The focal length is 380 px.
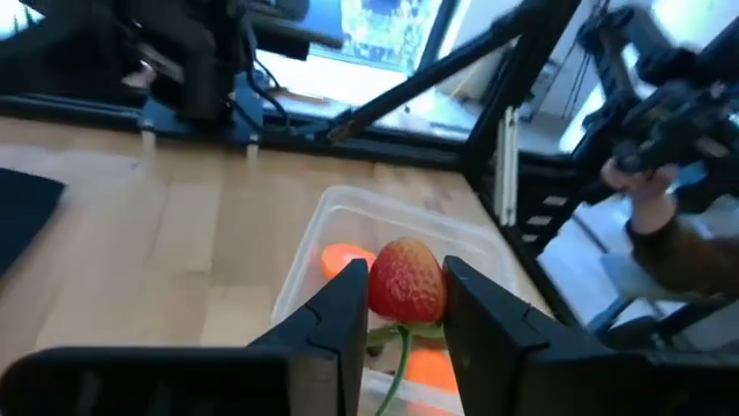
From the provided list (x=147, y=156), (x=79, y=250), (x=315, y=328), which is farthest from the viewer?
(x=147, y=156)

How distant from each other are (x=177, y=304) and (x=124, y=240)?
77mm

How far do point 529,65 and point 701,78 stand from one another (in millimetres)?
229

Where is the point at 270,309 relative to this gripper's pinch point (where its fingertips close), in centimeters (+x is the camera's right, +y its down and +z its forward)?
(-8.9, 5.6, 18.0)

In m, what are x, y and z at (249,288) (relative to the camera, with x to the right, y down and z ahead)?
(-0.098, 0.061, 0.297)

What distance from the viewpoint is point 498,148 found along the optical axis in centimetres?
49.4

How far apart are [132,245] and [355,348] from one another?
0.288 m

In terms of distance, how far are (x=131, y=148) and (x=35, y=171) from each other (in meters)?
0.080

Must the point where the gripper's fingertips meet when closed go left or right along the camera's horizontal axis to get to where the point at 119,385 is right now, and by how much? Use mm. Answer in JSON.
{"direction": "left", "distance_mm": 34}

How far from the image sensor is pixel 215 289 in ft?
0.944

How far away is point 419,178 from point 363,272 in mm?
419

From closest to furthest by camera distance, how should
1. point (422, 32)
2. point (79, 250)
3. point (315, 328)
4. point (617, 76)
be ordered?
point (315, 328)
point (79, 250)
point (617, 76)
point (422, 32)

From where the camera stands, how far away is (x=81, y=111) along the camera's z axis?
0.379 m

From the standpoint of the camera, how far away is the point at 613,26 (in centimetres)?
65.1

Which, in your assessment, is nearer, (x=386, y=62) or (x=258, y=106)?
(x=258, y=106)

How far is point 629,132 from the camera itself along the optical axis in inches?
18.06

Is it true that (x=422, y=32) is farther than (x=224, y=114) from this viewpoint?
Yes

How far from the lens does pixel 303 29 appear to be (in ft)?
2.049

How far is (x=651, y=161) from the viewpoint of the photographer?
1.430ft

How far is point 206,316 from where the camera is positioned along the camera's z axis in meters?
0.270

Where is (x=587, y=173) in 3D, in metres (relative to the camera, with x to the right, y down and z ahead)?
(0.353, -0.062, 0.612)

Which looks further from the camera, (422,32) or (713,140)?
(422,32)

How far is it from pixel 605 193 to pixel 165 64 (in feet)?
1.873

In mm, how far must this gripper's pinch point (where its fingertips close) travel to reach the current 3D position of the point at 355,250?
223

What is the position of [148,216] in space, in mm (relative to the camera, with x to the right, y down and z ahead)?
(-195, 4, 322)

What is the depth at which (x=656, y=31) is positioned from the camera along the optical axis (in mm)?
569

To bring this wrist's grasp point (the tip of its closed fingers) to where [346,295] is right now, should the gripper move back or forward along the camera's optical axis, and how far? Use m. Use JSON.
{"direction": "back", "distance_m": 0.030}
